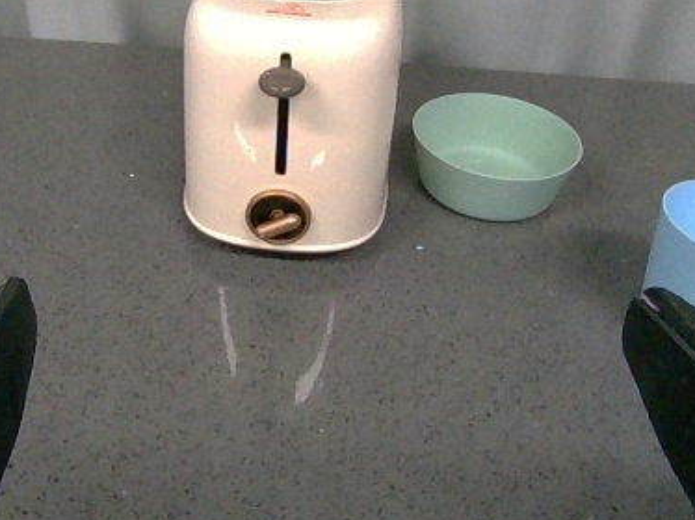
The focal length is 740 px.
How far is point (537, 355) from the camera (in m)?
0.41
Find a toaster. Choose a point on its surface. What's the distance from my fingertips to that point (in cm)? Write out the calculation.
Where the fingertips would meet: at (322, 309), depth ≈ 10.2 cm
Toaster: at (292, 73), depth ≈ 38.4 cm
Ahead = object depth - fingertip depth = 38.4 - 10.2 = 28.2 cm
Right of the fingertips ≈ 0.9 cm
Down from the fingertips ≈ -6.3 cm
Distance = √(ahead² + right² + down²) = √(28.2² + 0.9² + (-6.3)²) = 28.9 cm
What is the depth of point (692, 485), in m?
0.09
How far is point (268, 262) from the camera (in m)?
0.47
